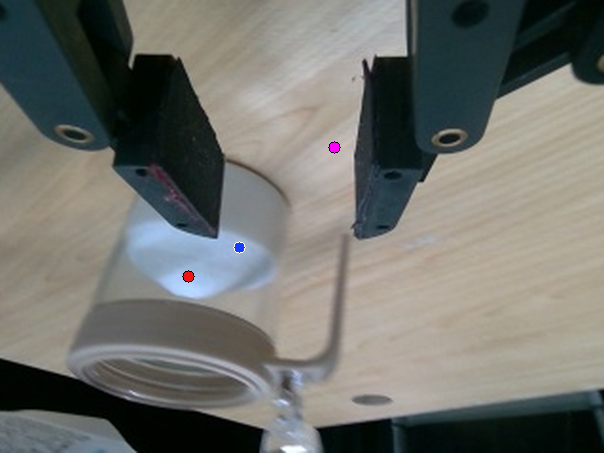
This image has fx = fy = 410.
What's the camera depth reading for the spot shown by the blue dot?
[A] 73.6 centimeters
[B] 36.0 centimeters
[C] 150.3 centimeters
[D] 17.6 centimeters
[D]
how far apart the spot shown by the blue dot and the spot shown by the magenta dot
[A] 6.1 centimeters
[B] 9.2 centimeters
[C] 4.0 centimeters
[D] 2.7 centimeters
[A]
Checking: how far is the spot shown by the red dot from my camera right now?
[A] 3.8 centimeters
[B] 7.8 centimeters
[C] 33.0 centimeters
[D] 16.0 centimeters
[D]
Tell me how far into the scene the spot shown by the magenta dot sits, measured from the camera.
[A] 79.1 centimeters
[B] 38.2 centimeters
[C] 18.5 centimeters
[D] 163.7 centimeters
[C]
